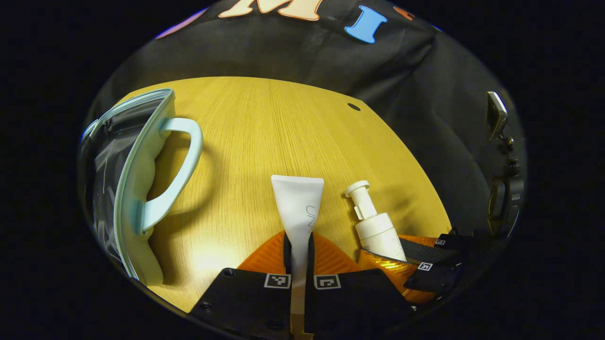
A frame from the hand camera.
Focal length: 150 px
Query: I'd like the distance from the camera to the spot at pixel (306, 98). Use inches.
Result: Roughly 15.8 in from the viewpoint.
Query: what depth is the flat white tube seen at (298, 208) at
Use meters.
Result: The flat white tube seen at (298, 208) sits about 0.133 m away.
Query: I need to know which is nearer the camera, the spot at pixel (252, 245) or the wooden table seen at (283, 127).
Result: Pretty sure it's the spot at pixel (252, 245).
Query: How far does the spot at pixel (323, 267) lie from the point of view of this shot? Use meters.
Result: The spot at pixel (323, 267) sits about 0.082 m away.
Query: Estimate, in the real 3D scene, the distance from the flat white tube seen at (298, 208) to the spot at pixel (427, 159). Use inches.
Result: About 33.0 in, straight-line.
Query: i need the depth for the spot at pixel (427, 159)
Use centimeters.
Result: I'd estimate 60.7 cm.
